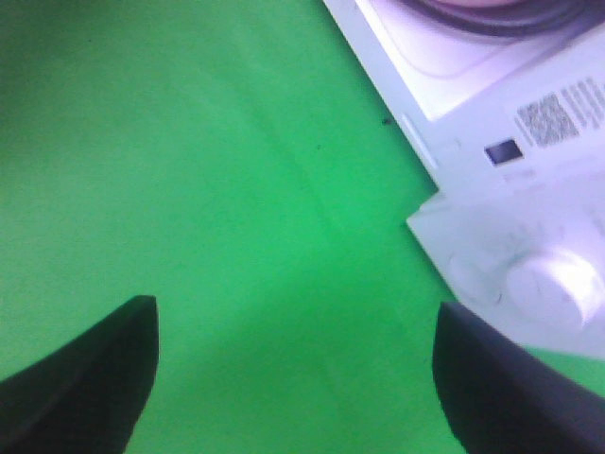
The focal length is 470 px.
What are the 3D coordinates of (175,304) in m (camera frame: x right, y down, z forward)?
(-0.070, 0.052, 0.260)

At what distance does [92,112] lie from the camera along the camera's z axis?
0.862ft

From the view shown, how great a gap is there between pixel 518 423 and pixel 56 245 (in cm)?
23.5

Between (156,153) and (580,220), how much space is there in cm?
21.1

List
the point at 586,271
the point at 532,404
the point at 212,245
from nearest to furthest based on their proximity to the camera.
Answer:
1. the point at 532,404
2. the point at 586,271
3. the point at 212,245

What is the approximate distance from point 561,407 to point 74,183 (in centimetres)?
24.7

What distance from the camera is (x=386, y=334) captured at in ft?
0.97

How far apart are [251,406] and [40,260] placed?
0.14m

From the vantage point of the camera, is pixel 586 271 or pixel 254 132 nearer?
pixel 586 271

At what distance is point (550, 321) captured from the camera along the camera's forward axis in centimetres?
19.8

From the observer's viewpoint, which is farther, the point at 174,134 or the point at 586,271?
the point at 174,134

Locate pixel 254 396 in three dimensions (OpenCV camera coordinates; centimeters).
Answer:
(-2.7, 10.4, 26.5)

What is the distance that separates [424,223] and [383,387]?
4.13 inches

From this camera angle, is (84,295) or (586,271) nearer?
(586,271)

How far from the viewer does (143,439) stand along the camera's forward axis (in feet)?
0.80

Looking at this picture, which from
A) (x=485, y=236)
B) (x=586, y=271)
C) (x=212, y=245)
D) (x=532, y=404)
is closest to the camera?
(x=532, y=404)

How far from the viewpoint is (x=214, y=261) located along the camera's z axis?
0.27 m

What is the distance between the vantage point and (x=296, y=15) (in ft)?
1.03

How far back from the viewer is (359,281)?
29.5 cm

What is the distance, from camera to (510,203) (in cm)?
20.3

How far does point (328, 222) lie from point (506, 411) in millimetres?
215

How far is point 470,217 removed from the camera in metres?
0.23

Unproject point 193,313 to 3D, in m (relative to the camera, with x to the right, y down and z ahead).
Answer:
(-0.060, 0.057, 0.262)
